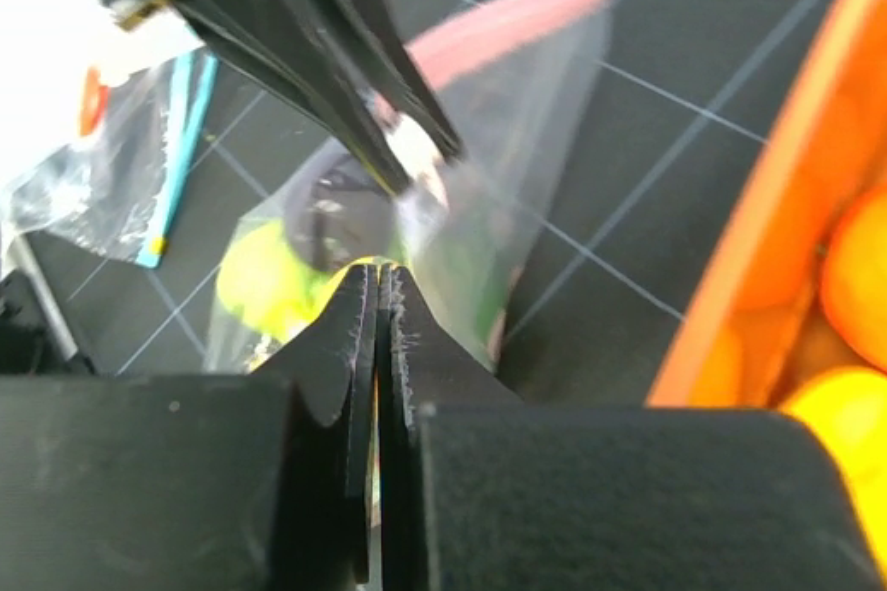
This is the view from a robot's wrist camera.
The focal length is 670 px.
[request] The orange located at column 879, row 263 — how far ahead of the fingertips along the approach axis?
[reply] Approximately 5 centimeters
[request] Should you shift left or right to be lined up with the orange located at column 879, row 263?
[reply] Right
